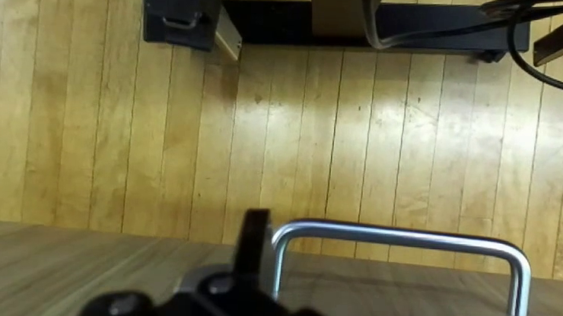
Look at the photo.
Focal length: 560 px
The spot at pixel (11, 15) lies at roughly 0.98 m from the camera.
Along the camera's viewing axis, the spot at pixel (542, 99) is 0.93 m out.
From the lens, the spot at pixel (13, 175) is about 0.99 m away.
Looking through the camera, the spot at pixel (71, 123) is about 0.98 m away.
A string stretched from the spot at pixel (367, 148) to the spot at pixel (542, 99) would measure 0.31 m.
